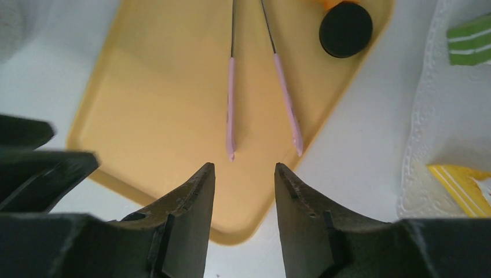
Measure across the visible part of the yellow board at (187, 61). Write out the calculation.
Real span: about 23.0 cm
Endpoints: (112, 23), (320, 129)
Span in pixels = sqrt((320 - 112)^2 + (129 - 23)^2) = 233 px
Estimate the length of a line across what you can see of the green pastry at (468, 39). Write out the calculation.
Real span: about 3.9 cm
Endpoints: (468, 21), (468, 65)
Span in pixels = 65 - 21 = 44 px
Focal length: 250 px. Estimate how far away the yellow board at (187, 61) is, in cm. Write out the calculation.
Distance from the camera = focal length * real span / span in pixels = 250 * 23.0 / 233 = 24.7 cm
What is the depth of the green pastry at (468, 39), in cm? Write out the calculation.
Distance from the camera = focal length * real span / span in pixels = 250 * 3.9 / 44 = 22.2 cm
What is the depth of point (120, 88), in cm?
25.3
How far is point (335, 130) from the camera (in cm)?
25.7
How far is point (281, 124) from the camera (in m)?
0.257
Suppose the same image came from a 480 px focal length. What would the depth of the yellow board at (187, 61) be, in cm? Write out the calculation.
Distance from the camera = focal length * real span / span in pixels = 480 * 23.0 / 233 = 47.4 cm
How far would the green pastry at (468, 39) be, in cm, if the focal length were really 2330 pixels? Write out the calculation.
Distance from the camera = focal length * real span / span in pixels = 2330 * 3.9 / 44 = 206.5 cm
